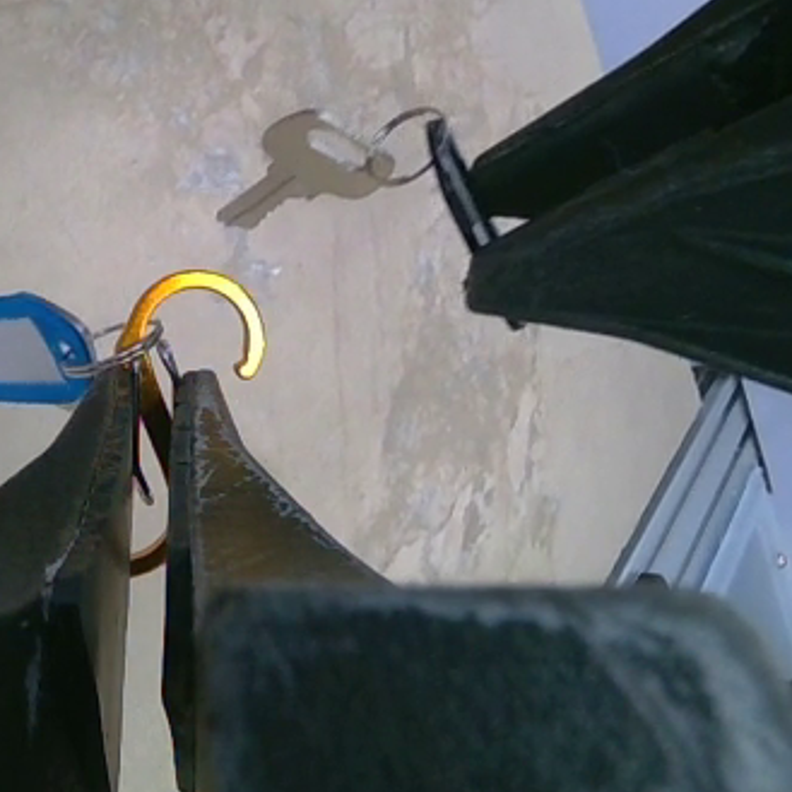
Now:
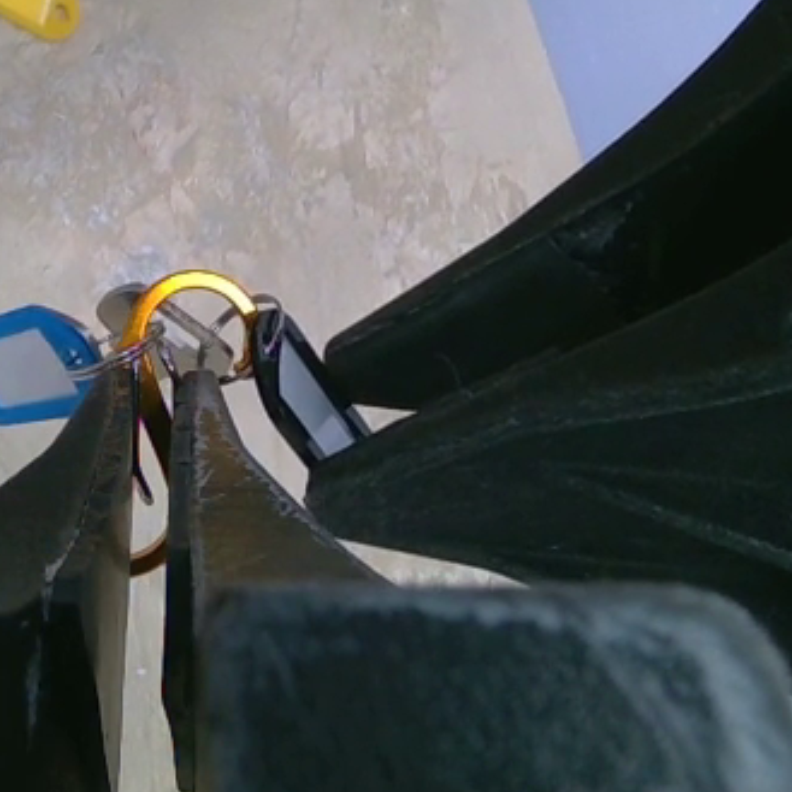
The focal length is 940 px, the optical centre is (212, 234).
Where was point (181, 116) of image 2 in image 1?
[250, 28]
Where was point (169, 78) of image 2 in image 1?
out of view
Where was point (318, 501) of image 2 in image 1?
moved
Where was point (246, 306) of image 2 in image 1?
moved
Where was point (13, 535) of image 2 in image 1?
on the gripper
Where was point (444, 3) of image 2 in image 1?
out of view
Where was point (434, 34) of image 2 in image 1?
out of view
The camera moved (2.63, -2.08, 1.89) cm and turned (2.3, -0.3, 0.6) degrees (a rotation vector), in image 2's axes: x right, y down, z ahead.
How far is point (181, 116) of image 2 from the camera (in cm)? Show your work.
Same point in image 1: (250, 28)
Lens distortion: small
Without the rotation = (250, 28) rotated by (-2.3, 0.3, -0.6) degrees = (253, 67)
Parallax in x = 253 − 181 = 72 px
Pixels from centre = 253 − 212 = 41 px
Depth = (focal length × move right − pixels from centre × move ahead) / parallax = (940 × 2.63 − 41 × 1.89) / 72 = (2472.2 − 77.49) / 72 = 2394.71 / 72 = 33.3 cm
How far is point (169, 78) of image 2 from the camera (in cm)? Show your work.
Same point in image 1: out of view, so can't triangulate
Depth ≈ 33.3 cm
